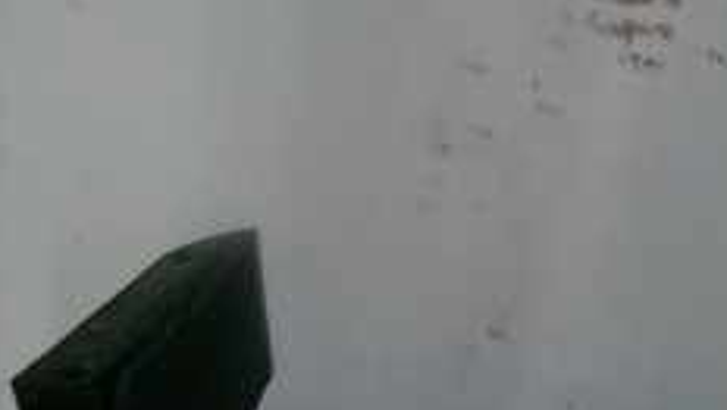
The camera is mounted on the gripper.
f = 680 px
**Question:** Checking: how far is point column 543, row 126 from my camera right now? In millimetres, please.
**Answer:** 244mm

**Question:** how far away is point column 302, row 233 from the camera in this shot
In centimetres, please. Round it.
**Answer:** 28cm

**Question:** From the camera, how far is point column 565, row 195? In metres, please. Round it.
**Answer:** 0.25m

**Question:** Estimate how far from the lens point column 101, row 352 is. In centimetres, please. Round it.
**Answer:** 7cm

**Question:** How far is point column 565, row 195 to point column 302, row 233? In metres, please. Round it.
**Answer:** 0.10m

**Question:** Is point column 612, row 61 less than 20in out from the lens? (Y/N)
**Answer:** Y

